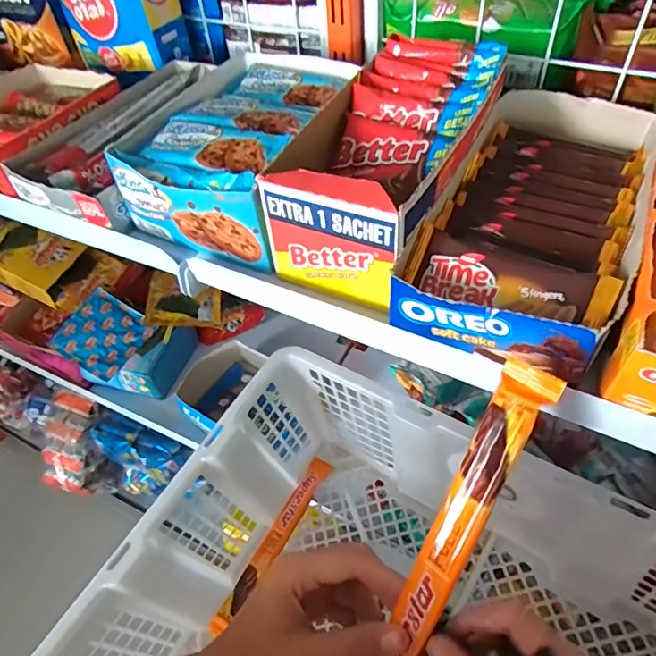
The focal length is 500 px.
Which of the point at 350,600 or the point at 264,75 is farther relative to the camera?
the point at 264,75

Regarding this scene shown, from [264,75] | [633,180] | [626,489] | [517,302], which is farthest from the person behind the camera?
[626,489]

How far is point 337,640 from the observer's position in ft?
0.867

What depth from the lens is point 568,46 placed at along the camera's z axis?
0.442 meters

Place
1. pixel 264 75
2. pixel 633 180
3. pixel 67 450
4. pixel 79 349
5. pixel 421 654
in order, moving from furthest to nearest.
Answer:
1. pixel 67 450
2. pixel 79 349
3. pixel 264 75
4. pixel 633 180
5. pixel 421 654

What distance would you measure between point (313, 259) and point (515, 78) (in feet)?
0.966

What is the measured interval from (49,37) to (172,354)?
44.3 centimetres

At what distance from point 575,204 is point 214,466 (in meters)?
0.365

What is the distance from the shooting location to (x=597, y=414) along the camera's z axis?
0.968 ft

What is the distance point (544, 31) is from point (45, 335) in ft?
2.696

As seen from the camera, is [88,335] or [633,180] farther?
[88,335]

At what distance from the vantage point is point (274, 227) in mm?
343

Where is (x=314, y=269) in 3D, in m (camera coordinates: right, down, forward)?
(-0.010, -0.041, 0.352)

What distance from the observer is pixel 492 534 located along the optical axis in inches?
19.95

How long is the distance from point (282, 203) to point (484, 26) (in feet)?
0.922

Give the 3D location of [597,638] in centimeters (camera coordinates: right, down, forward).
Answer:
(23.4, 27.0, 43.6)

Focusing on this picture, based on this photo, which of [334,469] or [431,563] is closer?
[431,563]

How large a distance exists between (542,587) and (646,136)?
41.1 cm

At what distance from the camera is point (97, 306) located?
0.802 meters

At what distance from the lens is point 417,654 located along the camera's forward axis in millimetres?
256

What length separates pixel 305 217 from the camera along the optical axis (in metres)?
0.319

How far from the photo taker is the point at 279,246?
35.3 centimetres

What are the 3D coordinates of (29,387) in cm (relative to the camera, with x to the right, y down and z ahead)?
(-65.1, 13.0, 109.7)
